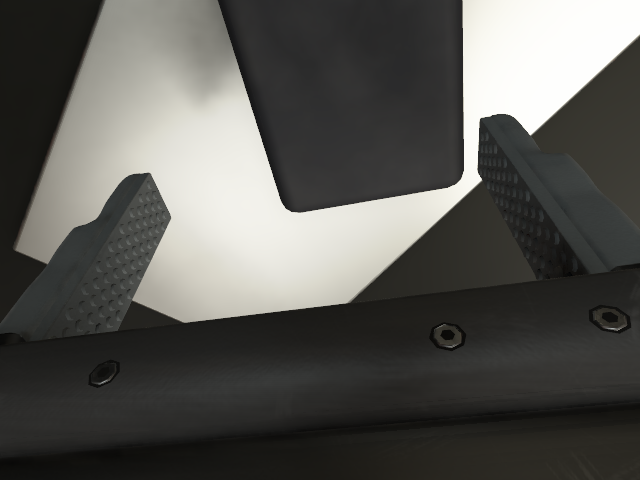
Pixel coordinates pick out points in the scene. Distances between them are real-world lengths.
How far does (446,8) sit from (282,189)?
8.9cm

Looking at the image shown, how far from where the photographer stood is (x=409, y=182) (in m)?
0.180

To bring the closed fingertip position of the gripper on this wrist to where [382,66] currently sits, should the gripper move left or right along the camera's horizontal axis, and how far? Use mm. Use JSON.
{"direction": "right", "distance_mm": 24}

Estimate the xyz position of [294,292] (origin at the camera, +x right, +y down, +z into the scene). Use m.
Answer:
(-0.015, 0.031, 0.261)

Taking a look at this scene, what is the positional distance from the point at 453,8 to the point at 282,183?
0.288ft

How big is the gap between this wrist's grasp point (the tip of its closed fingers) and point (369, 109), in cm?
3.3

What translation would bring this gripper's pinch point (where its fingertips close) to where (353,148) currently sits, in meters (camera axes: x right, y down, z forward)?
(0.015, -0.012, 0.020)

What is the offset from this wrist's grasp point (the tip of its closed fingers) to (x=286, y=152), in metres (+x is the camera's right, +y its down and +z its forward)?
(-0.011, -0.011, 0.021)

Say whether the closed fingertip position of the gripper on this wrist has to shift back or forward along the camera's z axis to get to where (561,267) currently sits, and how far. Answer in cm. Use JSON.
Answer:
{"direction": "back", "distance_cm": 5.8}

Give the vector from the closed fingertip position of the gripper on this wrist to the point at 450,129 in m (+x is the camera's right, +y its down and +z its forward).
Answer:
(0.052, -0.018, 0.015)

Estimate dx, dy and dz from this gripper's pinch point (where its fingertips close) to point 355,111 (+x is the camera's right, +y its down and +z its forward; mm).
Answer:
(16, -24, 10)

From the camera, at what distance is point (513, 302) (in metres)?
0.062

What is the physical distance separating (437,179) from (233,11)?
0.098 metres

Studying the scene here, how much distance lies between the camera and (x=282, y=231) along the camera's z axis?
233 mm

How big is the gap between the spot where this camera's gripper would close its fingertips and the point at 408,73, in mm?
48

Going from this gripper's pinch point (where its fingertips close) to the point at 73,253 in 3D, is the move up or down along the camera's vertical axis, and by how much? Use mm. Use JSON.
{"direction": "down", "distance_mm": 27}

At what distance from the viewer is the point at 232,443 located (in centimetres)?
5.3

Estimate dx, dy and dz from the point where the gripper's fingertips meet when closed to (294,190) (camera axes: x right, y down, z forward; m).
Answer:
(-0.008, 0.003, 0.032)

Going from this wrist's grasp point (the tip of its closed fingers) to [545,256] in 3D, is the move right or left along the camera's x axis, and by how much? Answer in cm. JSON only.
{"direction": "right", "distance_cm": 5.4}

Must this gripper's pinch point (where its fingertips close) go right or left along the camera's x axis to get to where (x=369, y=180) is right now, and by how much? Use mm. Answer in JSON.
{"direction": "right", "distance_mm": 23}
